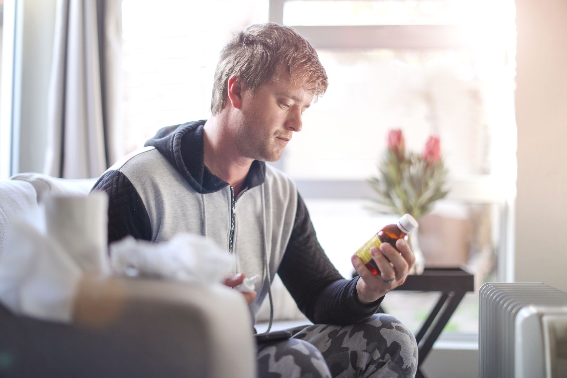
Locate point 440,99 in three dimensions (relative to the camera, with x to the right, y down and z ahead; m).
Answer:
(0.73, -0.42, 2.04)

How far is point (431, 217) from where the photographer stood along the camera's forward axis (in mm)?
2037

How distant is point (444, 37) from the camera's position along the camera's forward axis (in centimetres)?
203

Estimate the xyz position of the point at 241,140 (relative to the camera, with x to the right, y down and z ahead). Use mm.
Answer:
(-114, -133, 1188)

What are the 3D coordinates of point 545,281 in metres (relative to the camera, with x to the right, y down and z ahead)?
(1.12, 0.40, 1.85)

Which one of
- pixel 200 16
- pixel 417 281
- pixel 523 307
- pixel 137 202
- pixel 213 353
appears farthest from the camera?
pixel 200 16

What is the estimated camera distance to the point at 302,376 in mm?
771

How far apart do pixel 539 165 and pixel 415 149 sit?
20.3 inches

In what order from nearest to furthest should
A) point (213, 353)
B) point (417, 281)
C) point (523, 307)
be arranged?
point (213, 353) < point (523, 307) < point (417, 281)

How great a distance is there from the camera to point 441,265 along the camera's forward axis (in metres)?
2.01

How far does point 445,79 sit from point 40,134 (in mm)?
1833

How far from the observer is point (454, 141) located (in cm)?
205

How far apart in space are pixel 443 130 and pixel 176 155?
139 cm

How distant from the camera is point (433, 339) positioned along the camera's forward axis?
1604 millimetres

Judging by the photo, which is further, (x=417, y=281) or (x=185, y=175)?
(x=417, y=281)

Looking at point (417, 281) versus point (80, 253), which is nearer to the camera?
point (80, 253)

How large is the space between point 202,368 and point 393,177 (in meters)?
1.39

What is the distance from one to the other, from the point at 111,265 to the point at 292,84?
0.74 m

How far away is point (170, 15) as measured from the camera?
2.00m

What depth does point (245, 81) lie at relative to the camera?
1203mm

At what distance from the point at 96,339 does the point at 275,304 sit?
138 cm

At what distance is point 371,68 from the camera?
6.75ft

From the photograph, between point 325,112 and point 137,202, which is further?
point 325,112
